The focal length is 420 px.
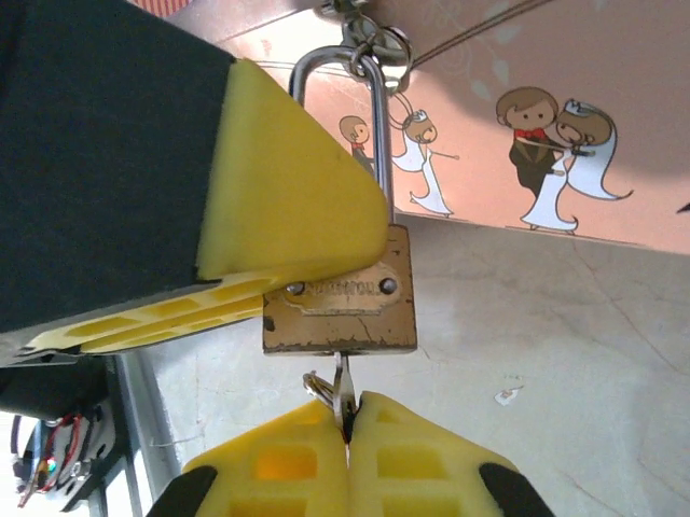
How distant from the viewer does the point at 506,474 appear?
0.200ft

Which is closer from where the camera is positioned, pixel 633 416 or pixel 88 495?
pixel 633 416

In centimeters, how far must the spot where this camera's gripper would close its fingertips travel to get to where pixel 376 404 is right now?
1.2

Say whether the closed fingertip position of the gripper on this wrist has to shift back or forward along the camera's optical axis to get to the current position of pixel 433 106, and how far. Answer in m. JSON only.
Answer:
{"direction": "forward", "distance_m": 0.018}

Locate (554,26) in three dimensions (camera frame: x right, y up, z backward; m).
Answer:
(0.041, 0.044, -0.079)

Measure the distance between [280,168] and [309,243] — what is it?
1.2 centimetres

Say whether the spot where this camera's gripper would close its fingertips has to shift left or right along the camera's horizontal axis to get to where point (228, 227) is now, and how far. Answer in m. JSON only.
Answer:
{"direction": "left", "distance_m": 0.017}

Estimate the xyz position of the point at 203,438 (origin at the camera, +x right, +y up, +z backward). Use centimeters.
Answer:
(-8.3, -10.8, -25.5)

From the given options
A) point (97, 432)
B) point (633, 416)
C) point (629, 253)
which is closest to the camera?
point (633, 416)

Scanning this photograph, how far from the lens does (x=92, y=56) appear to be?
0.057 m

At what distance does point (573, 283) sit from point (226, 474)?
0.154 metres

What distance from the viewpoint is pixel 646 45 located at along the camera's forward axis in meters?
0.073

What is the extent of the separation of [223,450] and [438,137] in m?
0.094

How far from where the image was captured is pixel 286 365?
241mm

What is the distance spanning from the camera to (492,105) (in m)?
0.101

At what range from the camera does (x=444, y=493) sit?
0.058m

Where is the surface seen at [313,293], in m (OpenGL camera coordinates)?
(-0.005, -0.006, -0.079)

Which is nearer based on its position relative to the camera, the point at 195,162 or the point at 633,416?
the point at 195,162

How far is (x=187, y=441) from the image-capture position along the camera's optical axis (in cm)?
26.2

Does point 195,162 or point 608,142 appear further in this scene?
point 608,142

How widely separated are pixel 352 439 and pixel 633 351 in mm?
124

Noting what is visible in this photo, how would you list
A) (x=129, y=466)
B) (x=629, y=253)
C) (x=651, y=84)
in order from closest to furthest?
(x=651, y=84) < (x=629, y=253) < (x=129, y=466)

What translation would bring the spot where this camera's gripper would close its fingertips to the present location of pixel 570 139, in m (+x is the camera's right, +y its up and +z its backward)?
(0.051, 0.063, -0.003)

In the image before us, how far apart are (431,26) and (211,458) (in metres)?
0.097

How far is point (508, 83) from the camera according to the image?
9.4 cm

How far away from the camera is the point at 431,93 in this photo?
108mm

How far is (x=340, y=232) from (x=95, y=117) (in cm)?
3.9
